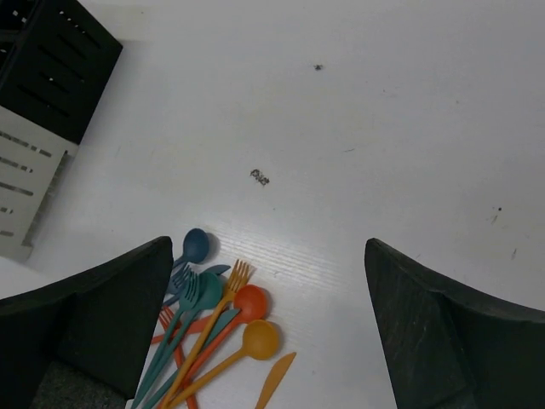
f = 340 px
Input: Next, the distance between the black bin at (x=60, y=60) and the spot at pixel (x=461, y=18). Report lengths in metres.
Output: It comes to 0.54m.
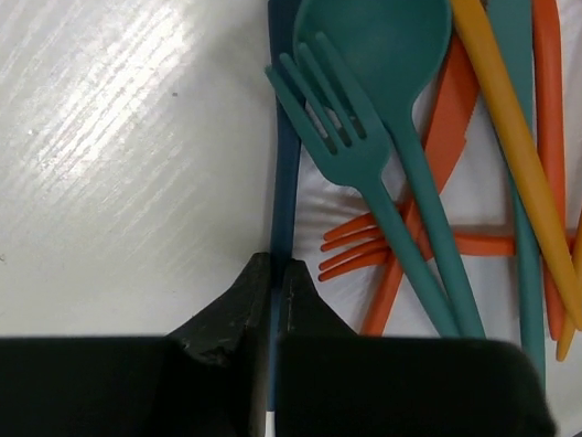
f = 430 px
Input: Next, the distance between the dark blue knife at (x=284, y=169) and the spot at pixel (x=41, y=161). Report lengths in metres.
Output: It comes to 0.07m.
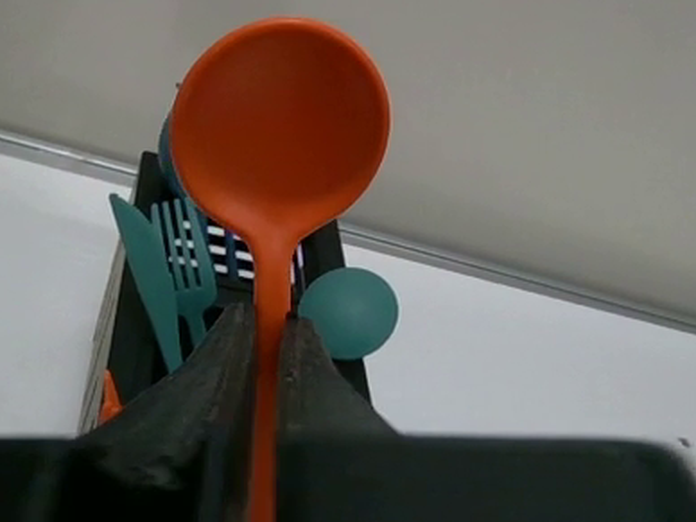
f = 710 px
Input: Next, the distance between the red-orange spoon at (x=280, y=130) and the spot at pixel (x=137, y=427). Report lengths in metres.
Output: It comes to 0.07m.
